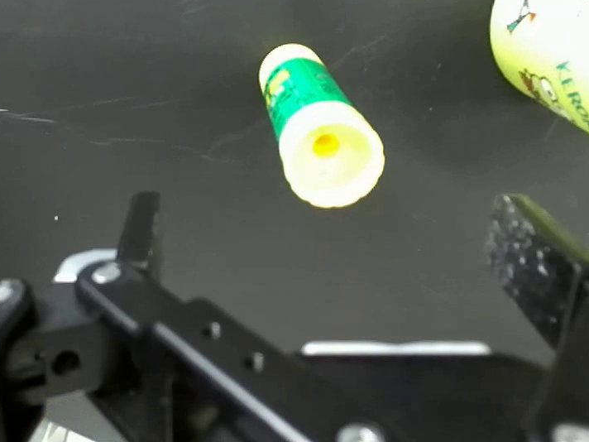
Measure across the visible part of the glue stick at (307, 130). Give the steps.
True span ≈ 2.7 cm
Edge pixels: (279, 152), (347, 101)
Span in pixels = sqrt((347 - 279)^2 + (152 - 101)^2) = 85 px
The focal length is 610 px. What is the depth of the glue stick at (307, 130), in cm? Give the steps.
Distance from the camera = focal length * true span / span in pixels = 610 * 2.7 / 85 = 19.4 cm
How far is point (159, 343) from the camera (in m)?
0.091
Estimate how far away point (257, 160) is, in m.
0.312
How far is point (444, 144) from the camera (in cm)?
30.9
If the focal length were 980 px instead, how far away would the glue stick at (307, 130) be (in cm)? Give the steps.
Distance from the camera = focal length * true span / span in pixels = 980 * 2.7 / 85 = 31.1 cm
